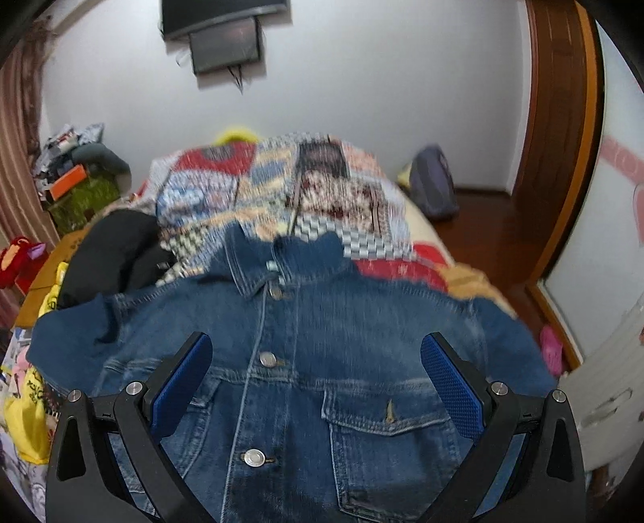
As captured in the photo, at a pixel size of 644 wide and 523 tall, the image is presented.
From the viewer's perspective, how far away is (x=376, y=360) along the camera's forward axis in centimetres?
25.4

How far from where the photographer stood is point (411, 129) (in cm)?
133.7

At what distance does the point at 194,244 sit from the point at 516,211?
217.5 centimetres

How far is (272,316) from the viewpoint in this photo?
0.968 ft

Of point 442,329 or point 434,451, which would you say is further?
point 442,329

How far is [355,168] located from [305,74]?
0.95 m

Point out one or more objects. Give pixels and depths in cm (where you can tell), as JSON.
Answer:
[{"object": "backpack", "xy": [435, 185], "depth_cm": 130.4}, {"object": "blue denim jacket", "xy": [322, 362], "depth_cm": 24.9}, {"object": "patchwork bedspread", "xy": [282, 181], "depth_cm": 59.6}, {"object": "door", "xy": [564, 121]}]

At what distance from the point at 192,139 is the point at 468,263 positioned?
1.77 meters

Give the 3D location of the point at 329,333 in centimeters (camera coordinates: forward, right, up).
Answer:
(28.2, 1.8, -7.9)

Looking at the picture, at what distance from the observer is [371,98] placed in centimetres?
120.9

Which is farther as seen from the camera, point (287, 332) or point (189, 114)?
point (189, 114)

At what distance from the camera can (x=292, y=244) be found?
1.205ft

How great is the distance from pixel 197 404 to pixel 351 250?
0.33m

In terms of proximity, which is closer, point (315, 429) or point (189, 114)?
point (315, 429)

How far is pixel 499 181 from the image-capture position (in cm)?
156.9

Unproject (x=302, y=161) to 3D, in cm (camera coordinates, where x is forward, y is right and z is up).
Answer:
(64.4, -3.2, 28.8)

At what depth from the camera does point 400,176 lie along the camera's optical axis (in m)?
1.45

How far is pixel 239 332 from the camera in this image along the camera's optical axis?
27.2 cm
